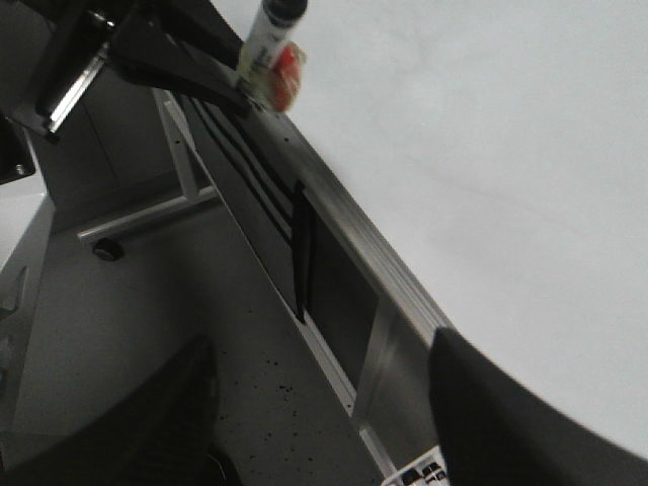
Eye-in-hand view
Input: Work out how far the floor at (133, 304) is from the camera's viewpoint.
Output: From the viewpoint of this photo, the floor at (133, 304) is 128 cm away.
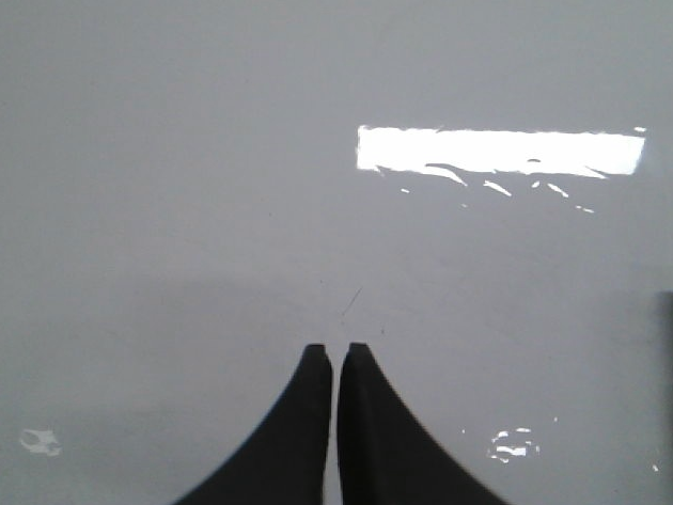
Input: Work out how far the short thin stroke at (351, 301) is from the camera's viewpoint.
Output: From the viewpoint of this photo, the short thin stroke at (351, 301) is 25 cm away.
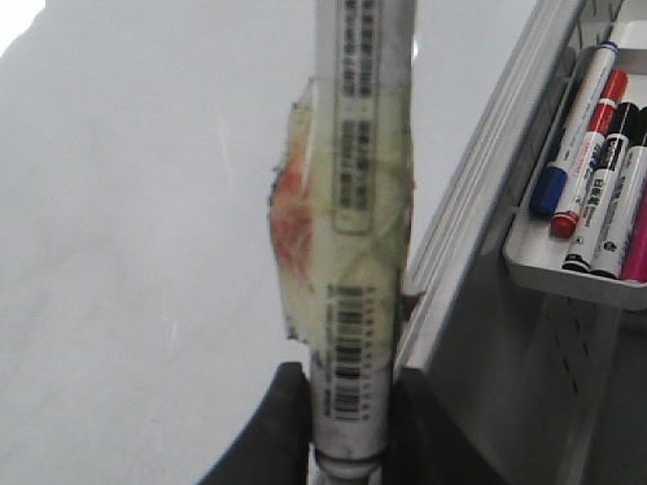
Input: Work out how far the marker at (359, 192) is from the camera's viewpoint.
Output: From the viewpoint of this photo, the marker at (359, 192) is 8 cm away.
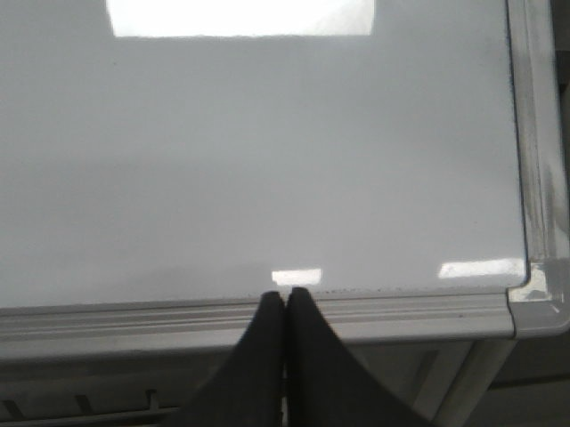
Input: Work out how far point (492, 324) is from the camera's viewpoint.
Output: From the viewpoint of this photo, point (492, 324) is 19 cm away.
